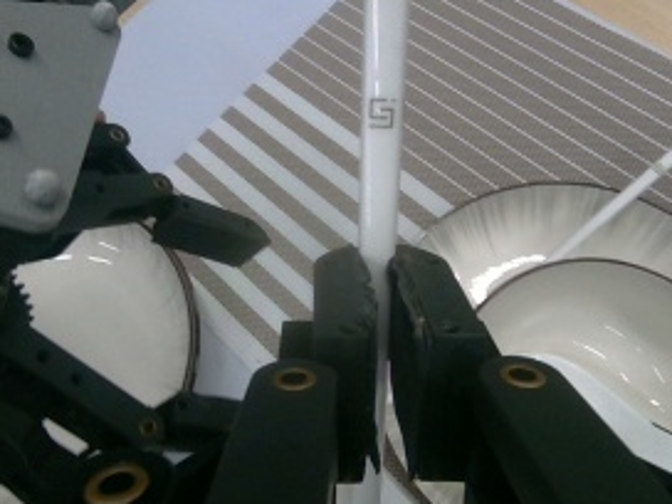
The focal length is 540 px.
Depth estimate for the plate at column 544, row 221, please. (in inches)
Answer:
11.5
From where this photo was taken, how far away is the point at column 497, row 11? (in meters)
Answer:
0.358
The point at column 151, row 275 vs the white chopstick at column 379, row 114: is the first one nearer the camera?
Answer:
no
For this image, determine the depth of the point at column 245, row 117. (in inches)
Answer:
14.4
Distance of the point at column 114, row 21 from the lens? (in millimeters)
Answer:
116
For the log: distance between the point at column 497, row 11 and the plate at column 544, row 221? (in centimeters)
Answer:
15.8
